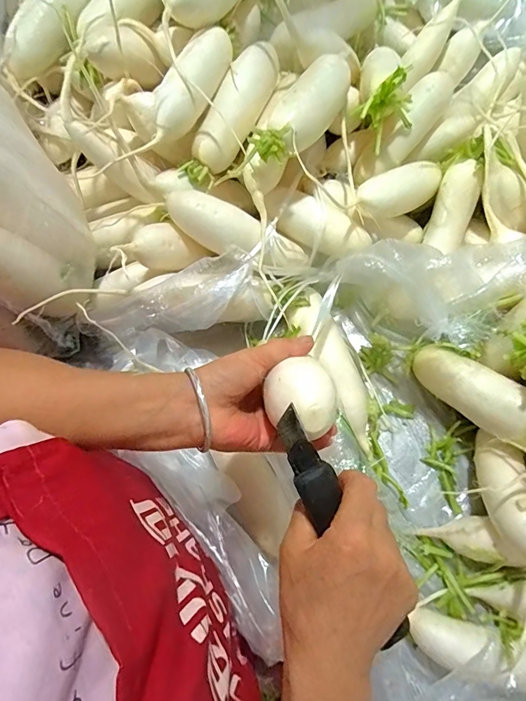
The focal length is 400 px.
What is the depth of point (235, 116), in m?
0.464
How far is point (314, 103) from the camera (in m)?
0.423
